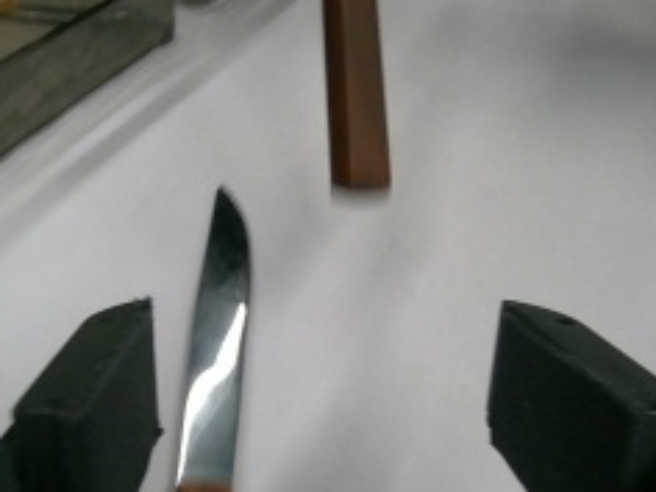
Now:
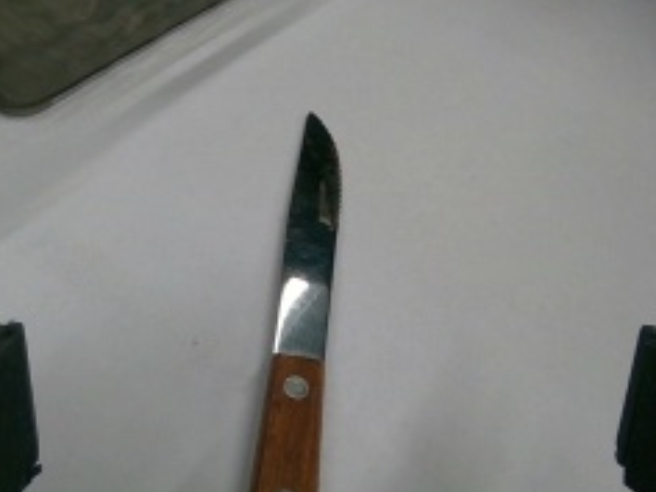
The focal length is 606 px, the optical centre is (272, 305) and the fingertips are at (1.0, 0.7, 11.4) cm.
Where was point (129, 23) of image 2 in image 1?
[24, 105]
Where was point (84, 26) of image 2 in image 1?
out of view
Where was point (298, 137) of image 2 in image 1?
[209, 214]
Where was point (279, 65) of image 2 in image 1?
[190, 131]
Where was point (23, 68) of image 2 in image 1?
out of view
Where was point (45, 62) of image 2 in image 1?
out of view
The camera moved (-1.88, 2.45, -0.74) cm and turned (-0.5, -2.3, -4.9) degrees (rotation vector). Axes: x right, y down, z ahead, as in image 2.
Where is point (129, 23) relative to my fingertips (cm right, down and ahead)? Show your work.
In image 1: (24, 105)
Lens distortion: small
Corrected for the turn = (24, 105) rotated by (0.5, 2.3, 4.9) degrees = (69, 83)
Disparity in x = 69 − 129 = -60 px
Pixels from centre = 69 − 272 = -203 px
Depth = (focal length × move right − pixels from centre × move ahead) / disparity = (606 × (-1.88) − (-203) × (-0.74)) / (-60) = (-1139.28 − 150.22) / (-60) = -1289.5 / (-60) = 21.5 cm
Right of the camera = (x − centre x) × depth / focal length = (129 − 272) × 21.5 / 606 = -5.1 cm
Down from the camera = (y − centre y) × depth / focal length = (23 − 305) × 21.5 / 606 = -10.0 cm
From the fingertips = (right, down, depth) − fingertips = (-5.1, -10.0, 21.5) − (1.0, 0.7, 11.4) = (-6.1, -10.7, 10.1) cm
Would the fingertips close on that exact spot? no
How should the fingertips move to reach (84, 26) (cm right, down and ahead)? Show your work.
In image 1: out of view, so can't triangulate
Depth by eye ≈ 19.9 cm
Right of the camera = (x − centre x) × depth / focal length = (84 − 272) × 19.9 / 606 = -6.2 cm
Down from the camera = (y − centre y) × depth / focal length = (26 − 305) × 19.9 / 606 = -9.2 cm
From the fingertips = (right, down, depth) − fingertips = (-6.2, -9.2, 19.9) − (1.0, 0.7, 11.4) = (-7.2, -9.9, 8.5) cm
Would the fingertips close on that exact spot? no
